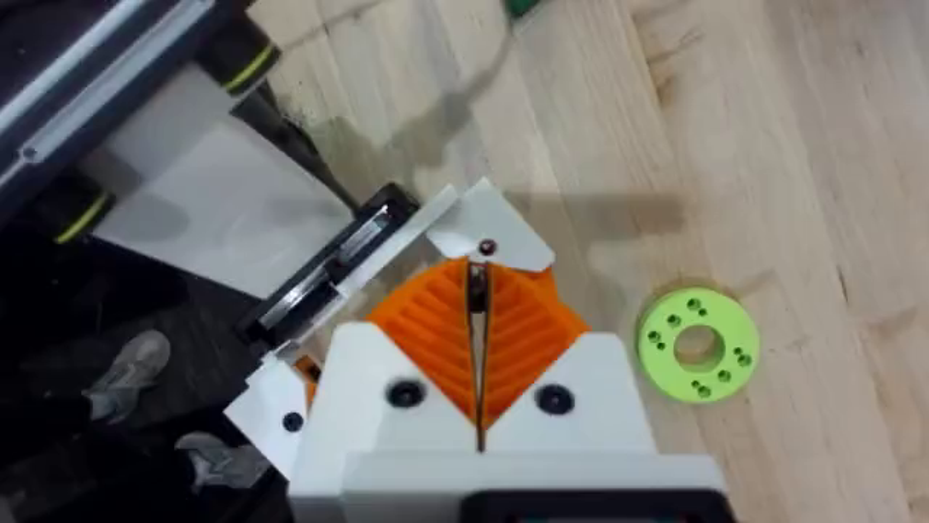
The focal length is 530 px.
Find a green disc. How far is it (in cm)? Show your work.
Pixel: (698, 382)
Edge pixels: (637, 345), (758, 345)
Size in pixels = 758 - 637 = 121 px
Actual size ~ 8.8 cm
Depth = focal length * actual size / size in pixels = 530 * 8.8 / 121 = 38.5 cm
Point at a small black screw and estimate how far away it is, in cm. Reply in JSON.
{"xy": [553, 397], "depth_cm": 13.5}
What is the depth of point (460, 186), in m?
0.426
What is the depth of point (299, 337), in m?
0.270
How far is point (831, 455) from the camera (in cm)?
42.4
